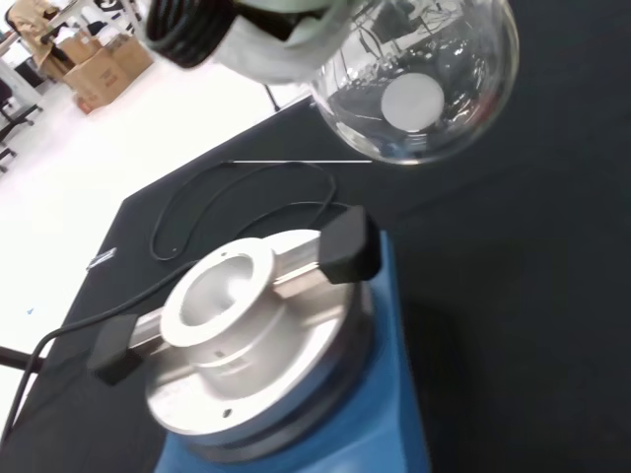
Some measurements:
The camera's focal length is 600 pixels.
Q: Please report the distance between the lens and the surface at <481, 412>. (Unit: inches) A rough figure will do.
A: Roughly 13in.
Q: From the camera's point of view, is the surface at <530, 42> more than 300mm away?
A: Yes.
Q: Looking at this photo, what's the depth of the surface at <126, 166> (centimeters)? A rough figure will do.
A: Roughly 387cm.
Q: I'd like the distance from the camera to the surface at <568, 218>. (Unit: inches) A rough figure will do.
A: Roughly 16in.
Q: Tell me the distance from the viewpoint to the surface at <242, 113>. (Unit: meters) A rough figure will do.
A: Roughly 3.44m.
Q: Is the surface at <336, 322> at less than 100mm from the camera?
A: No.
